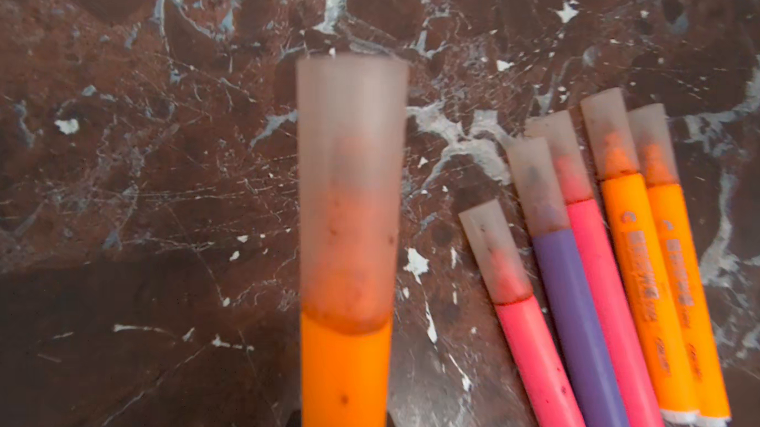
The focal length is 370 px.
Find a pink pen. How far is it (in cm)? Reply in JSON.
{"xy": [549, 391], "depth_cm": 13.8}
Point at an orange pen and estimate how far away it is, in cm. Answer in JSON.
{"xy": [649, 126], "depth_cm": 17.0}
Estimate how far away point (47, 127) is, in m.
0.118
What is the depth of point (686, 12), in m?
0.205
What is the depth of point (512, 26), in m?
0.172
